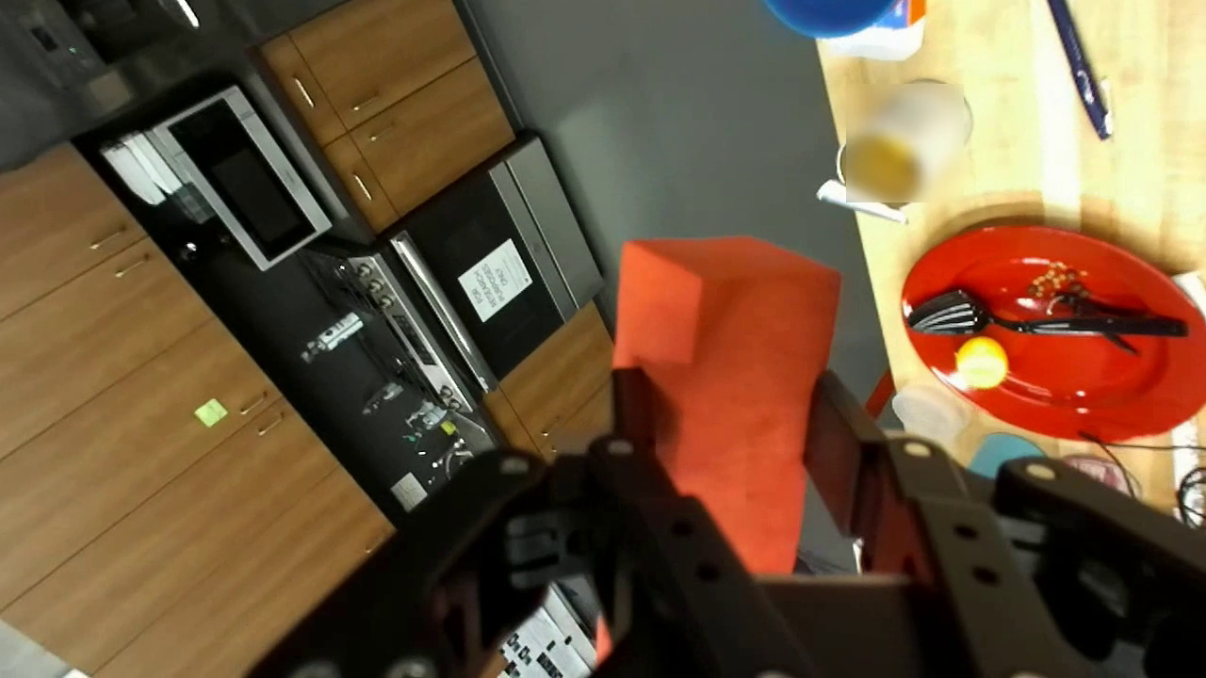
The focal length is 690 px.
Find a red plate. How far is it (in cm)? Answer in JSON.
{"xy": [1065, 381], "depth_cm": 68.3}
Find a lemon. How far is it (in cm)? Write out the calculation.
Pixel: (981, 362)
Edge pixels: (981, 336), (981, 388)
Size in pixels = 388 − 336 = 52 px
True size ≈ 5.6 cm
Depth = focal length × true size ÷ size in pixels = 690 × 5.6 ÷ 52 = 74.3 cm
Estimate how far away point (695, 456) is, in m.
0.154
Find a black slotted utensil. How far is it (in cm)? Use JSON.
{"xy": [946, 314], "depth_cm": 69.9}
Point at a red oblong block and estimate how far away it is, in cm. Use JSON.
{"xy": [744, 300], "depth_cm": 14.8}
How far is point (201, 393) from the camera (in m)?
2.511
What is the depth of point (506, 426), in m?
3.029
